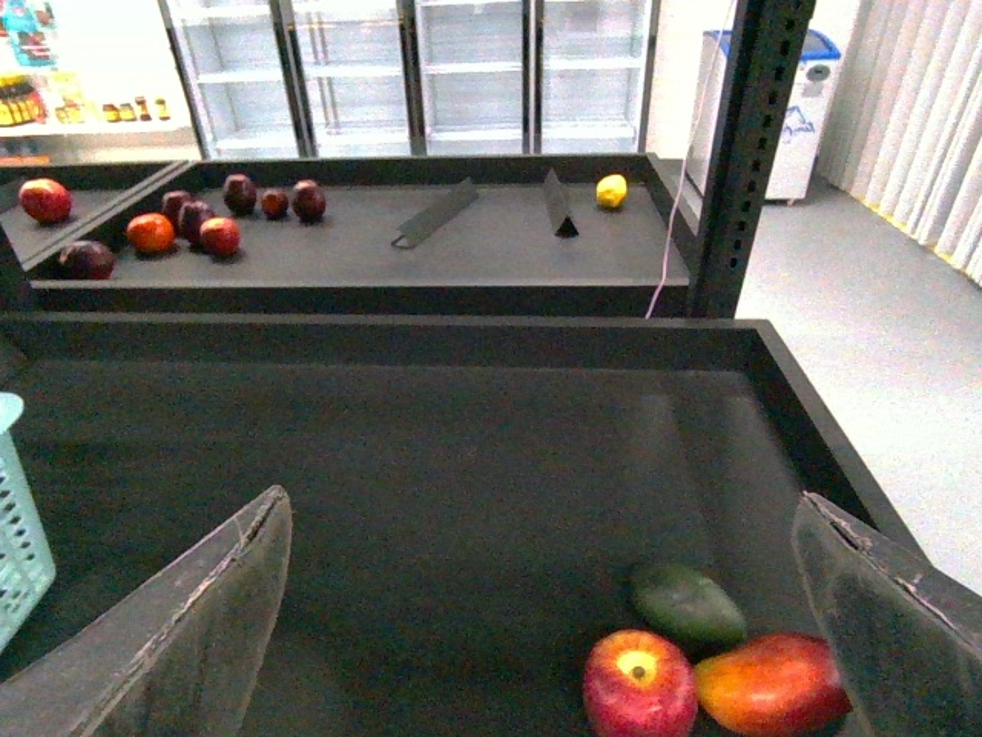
### How far does the red-orange mango-like fruit at column 772, row 685 sit to either side of the jaws in mm? Leave out the unit. Positive means right.
+191

### How far does the apple at column 639, row 685 sit to either side of the jaws in mm? Leave out the unit. Use signs: + is right.
+93

### Figure out if the end effector must move up or down in its own image frame to point at the red-orange mango-like fruit at column 772, row 685.
down

### Along the direction of approach, how far does the red-orange mango-like fruit at column 772, row 685 lie ahead of the tips in mm? Leave out the unit.
187

### Along the gripper's pointing direction, how far is the fingertip plane from the apple at column 639, row 685 in mm? Leave out the unit.
179

### My camera shows the apple at column 639, row 685; should I move up or down in this frame to point straight at it?
down

